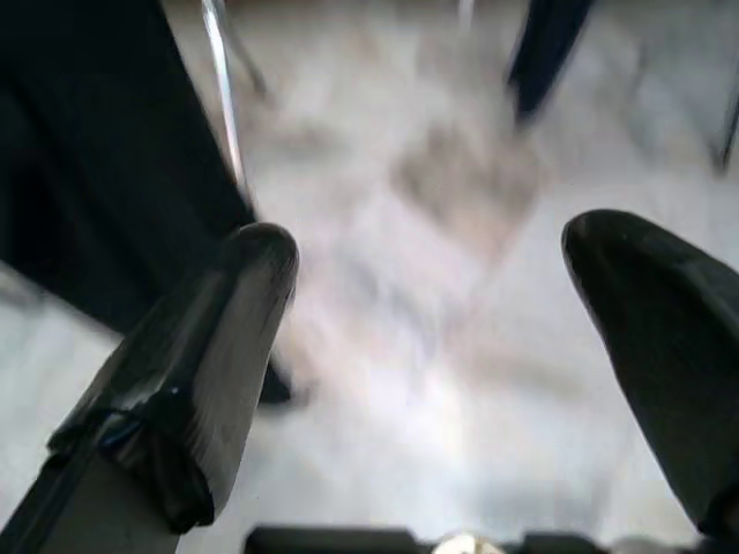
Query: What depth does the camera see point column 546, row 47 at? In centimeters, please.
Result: 85 cm
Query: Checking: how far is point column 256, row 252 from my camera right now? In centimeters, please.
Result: 8 cm
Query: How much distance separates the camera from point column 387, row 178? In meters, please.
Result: 1.01 m
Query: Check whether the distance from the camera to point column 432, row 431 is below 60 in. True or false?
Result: True
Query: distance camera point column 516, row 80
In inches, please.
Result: 37 in
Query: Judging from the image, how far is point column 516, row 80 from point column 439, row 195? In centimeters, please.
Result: 28 cm
